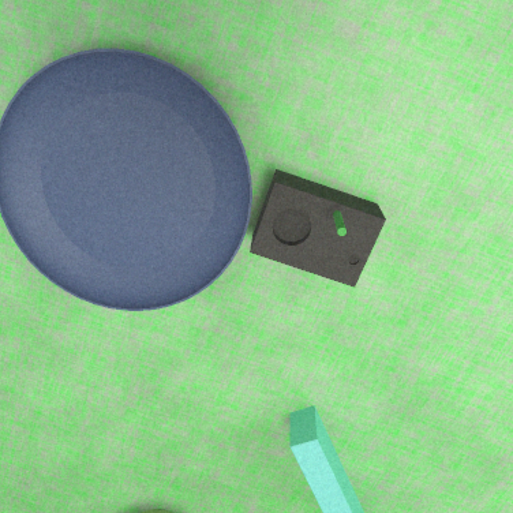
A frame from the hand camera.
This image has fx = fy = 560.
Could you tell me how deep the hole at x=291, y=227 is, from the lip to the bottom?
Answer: 0.009 meters
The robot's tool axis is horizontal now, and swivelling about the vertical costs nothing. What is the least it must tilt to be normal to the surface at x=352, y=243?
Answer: 90 deg
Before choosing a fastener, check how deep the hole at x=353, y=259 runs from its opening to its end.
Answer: 0.004 meters
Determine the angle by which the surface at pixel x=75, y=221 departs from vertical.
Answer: 90 deg
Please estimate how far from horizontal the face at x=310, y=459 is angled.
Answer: 0 deg
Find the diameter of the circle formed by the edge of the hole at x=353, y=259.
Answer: 0.009 meters
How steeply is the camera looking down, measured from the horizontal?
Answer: 69 deg
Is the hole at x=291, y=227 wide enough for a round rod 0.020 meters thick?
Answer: yes
